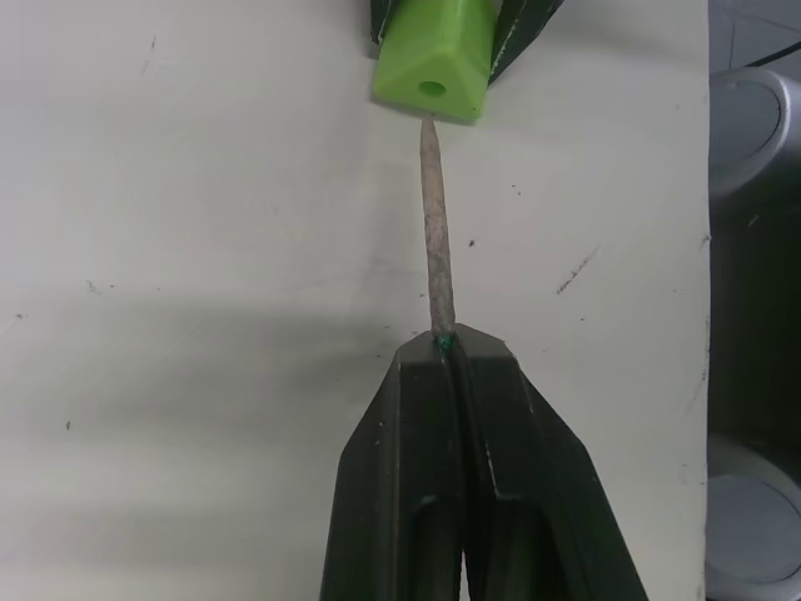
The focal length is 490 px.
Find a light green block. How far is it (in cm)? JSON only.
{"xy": [434, 55], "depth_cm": 12.2}
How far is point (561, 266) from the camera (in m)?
0.14
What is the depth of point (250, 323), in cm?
12.9
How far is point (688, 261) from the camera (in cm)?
15.0
